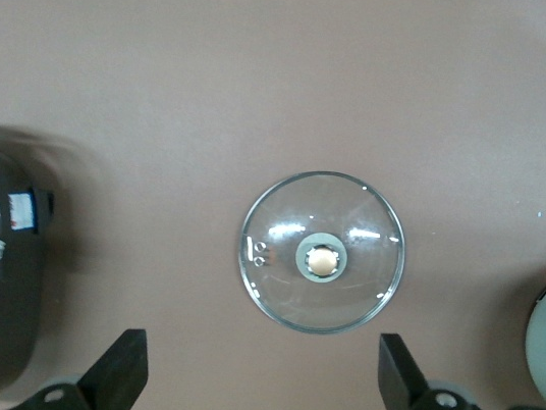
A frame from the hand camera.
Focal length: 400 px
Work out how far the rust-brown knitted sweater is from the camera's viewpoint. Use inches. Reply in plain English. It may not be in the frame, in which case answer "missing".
missing

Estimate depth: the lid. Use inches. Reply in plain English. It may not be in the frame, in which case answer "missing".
Its depth is about 20.6 inches.

